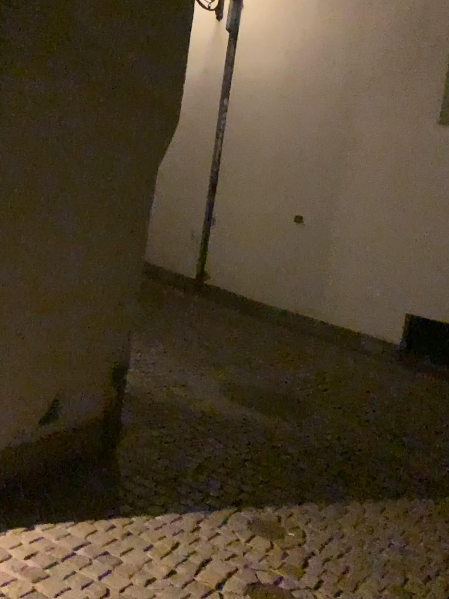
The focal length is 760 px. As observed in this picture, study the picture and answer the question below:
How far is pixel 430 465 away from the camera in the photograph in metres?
5.00

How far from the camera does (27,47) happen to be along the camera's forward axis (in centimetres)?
326

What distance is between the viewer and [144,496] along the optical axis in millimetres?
3876

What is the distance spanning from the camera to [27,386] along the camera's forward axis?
3728 mm

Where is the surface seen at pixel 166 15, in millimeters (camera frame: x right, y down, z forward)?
(-320, -1561, 4092)

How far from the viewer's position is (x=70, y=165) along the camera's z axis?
3671 millimetres

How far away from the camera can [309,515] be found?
400cm

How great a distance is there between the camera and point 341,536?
3.83 meters

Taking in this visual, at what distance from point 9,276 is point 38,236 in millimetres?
238

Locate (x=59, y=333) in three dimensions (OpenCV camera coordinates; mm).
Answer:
(-829, 166, 3872)

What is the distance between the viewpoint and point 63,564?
3130mm

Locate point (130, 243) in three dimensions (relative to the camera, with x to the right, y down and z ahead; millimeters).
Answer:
(-524, -312, 4261)

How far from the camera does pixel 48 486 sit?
3800 millimetres

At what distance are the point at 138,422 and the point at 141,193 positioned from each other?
4.88 ft
